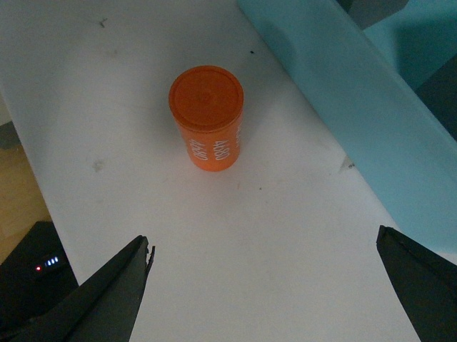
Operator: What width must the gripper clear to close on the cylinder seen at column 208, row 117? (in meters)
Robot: 0.039 m
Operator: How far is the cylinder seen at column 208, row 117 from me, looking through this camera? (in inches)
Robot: 6.5 in
